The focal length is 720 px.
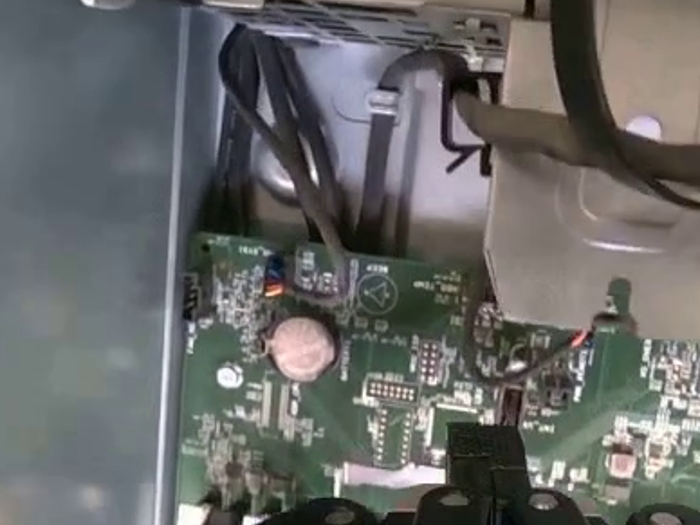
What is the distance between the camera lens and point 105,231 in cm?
18.8

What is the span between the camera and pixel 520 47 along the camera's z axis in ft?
0.39

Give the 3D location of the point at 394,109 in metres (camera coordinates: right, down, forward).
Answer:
(0.014, -0.047, 0.215)

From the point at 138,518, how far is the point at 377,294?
10.0 centimetres

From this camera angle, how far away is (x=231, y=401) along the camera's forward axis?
0.23 meters

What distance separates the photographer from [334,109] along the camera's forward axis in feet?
0.74

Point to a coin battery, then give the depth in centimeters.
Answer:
[300,345], 21.8 centimeters

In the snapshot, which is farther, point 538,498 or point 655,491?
point 655,491

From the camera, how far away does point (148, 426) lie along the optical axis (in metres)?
0.22

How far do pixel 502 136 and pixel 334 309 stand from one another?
0.381 ft

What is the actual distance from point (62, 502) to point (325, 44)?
146 mm

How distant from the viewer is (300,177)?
21.5 centimetres

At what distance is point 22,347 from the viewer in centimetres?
16.3

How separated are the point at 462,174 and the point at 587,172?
0.10 meters

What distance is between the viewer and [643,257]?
118 mm

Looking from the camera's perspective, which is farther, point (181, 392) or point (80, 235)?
point (181, 392)

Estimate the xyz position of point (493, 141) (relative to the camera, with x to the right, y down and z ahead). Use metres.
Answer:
(0.024, -0.020, 0.116)

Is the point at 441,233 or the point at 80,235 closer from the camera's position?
the point at 80,235
